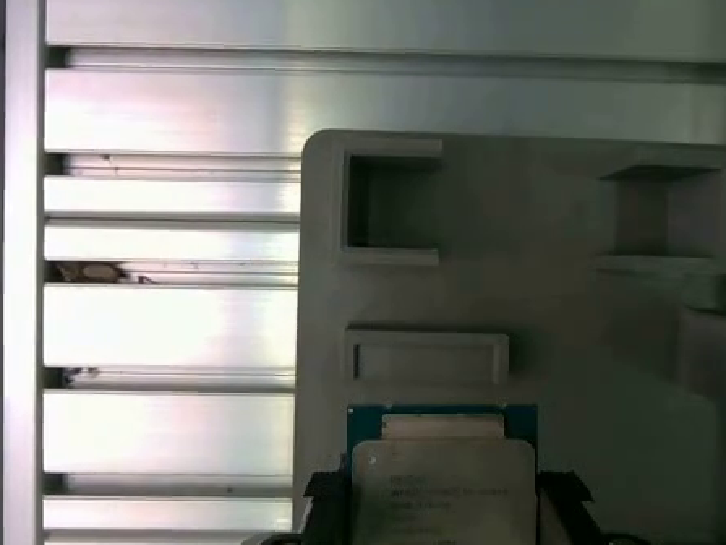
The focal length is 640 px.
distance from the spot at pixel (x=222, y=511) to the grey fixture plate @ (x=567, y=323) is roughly 148 mm
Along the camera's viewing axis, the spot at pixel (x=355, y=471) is 145 mm out.
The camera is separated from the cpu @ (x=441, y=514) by 142 mm.
